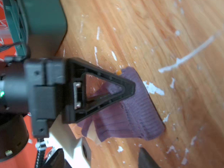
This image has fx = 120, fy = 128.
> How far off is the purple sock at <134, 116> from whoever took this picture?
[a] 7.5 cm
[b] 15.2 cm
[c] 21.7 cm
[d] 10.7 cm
b
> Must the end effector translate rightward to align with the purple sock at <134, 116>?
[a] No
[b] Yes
b
